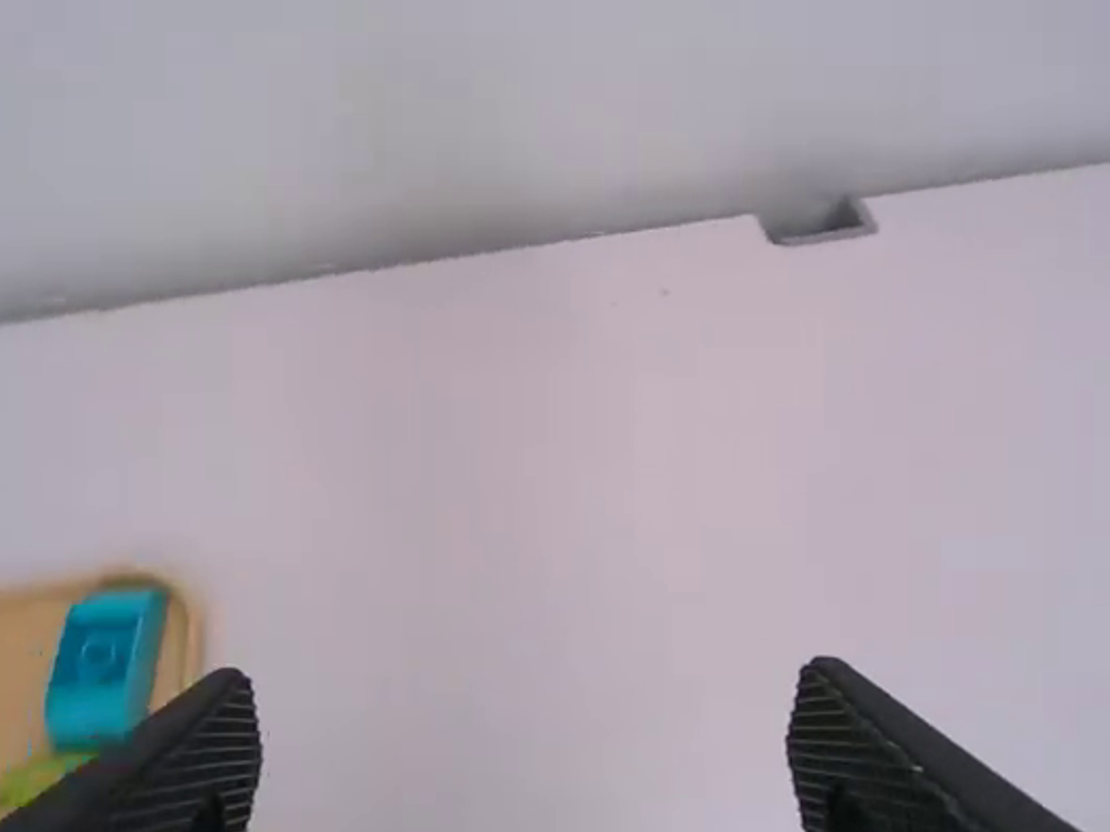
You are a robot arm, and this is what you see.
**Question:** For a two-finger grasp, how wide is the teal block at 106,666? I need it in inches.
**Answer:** 1.5in

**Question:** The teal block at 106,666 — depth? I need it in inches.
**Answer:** 12.3in

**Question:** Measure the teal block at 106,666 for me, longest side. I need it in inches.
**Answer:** 2.4in

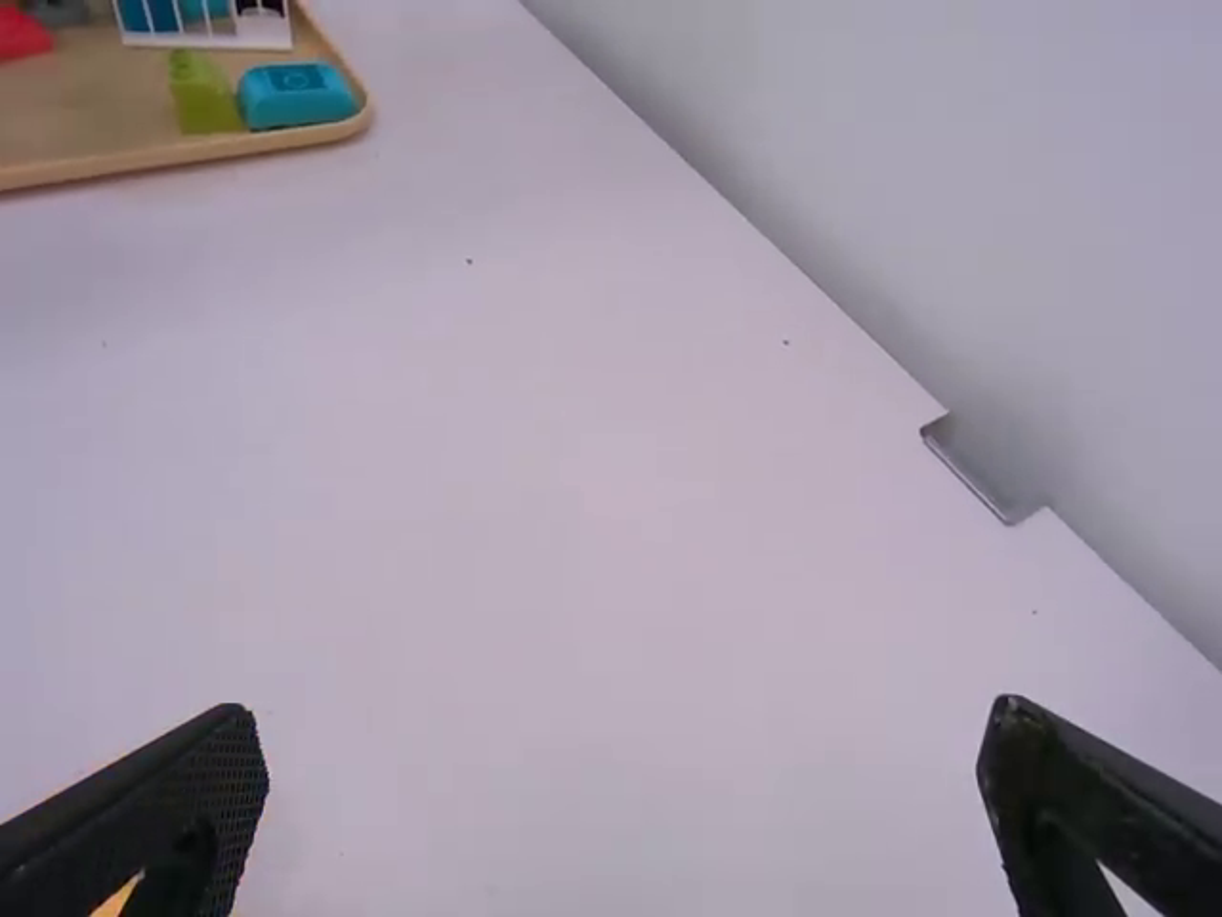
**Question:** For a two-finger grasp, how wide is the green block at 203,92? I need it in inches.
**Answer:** 1.3in

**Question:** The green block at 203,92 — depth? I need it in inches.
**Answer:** 15.9in

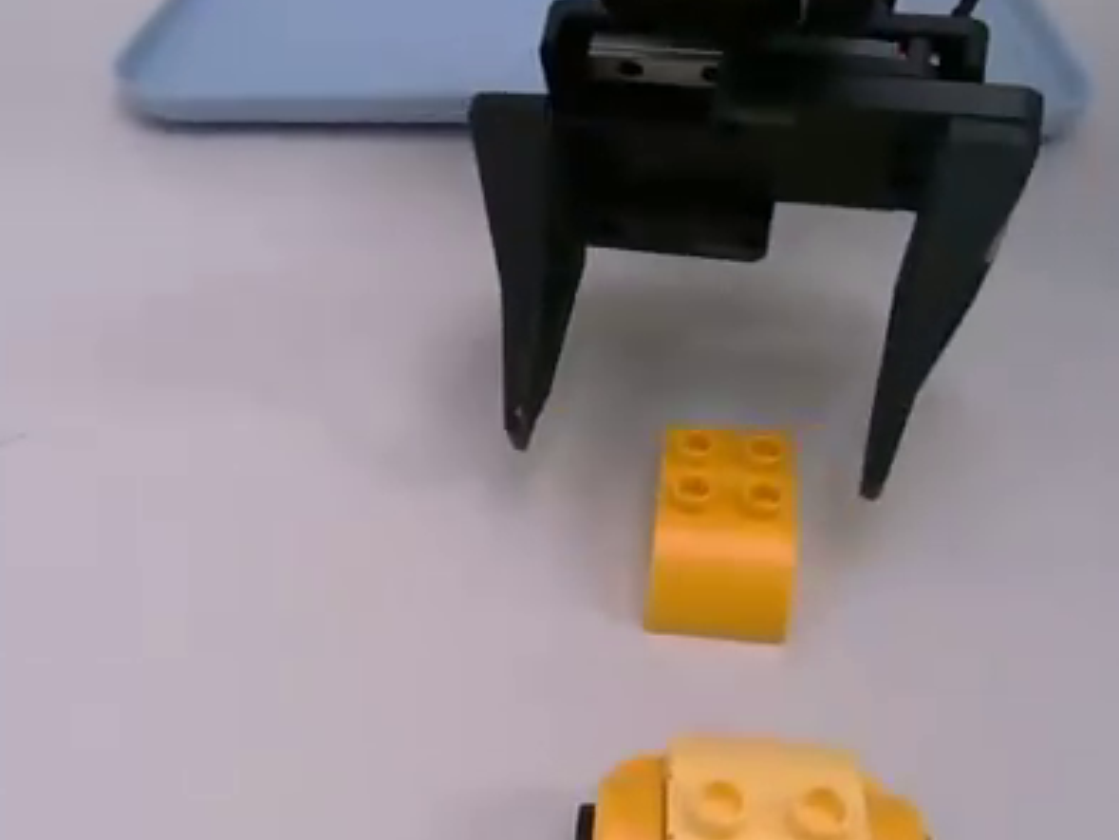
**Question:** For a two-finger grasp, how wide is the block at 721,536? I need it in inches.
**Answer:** 1.2in

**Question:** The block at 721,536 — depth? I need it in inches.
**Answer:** 9.6in

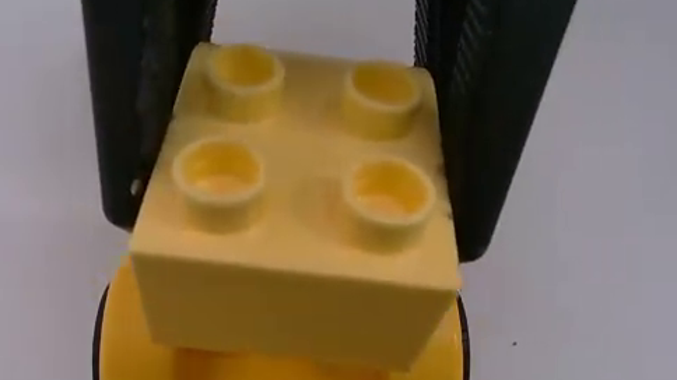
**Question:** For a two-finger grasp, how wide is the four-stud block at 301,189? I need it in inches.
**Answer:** 1.2in

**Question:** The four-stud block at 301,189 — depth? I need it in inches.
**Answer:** 2.3in

